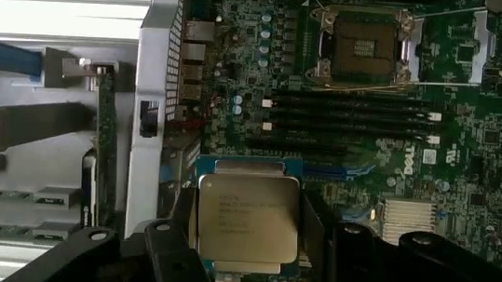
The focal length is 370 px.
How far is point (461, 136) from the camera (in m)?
0.336
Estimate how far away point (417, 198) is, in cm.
33.9
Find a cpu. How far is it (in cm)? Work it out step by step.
Position in the image: (249, 221)
Endpoints: (245, 272), (249, 157)
Span in pixels = √((249 - 245)² + (272 - 157)²) = 115 px
True span ≈ 4.2 cm
Depth = focal length × true span / span in pixels = 370 × 4.2 / 115 = 13.5 cm
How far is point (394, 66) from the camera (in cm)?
33.7
